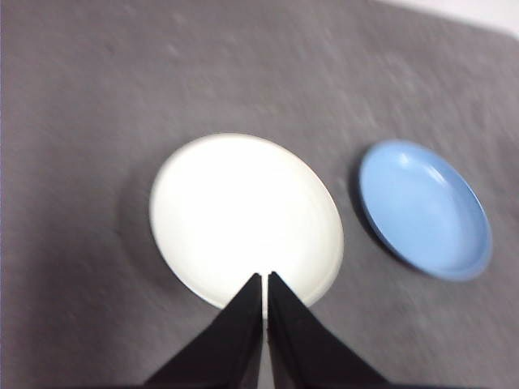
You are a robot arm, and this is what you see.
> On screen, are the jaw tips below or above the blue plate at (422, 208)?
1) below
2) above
1)
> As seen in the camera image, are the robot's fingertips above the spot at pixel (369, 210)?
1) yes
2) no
2)
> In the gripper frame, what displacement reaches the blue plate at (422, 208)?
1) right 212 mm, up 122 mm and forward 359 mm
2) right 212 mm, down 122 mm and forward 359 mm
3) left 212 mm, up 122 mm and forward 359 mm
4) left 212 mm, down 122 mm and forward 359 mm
2)
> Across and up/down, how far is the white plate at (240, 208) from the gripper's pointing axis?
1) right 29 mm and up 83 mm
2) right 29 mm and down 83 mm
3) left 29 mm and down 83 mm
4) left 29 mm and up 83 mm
3)
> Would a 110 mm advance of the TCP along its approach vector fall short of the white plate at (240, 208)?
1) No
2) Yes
2)
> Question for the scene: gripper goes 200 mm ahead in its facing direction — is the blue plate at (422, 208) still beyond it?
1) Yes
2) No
1)
